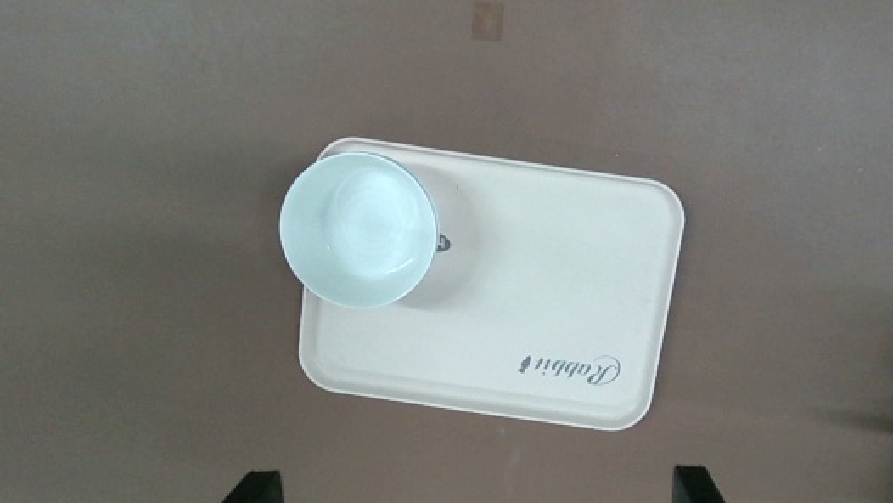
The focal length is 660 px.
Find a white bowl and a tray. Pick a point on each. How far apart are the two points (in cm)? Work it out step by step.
White bowl: pixel (357, 214), depth ≈ 53.2 cm
Tray: pixel (535, 322), depth ≈ 56.7 cm
Gap in the image plane ≈ 17.1 cm
Depth gap = 56.7 - 53.2 = 3.5 cm
Distance = √(gap in the image plane² + depth gap²) = √(17.1² + 3.5²) = 17.5 cm
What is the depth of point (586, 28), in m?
0.526
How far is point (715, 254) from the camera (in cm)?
55.6
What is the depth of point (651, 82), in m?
0.533
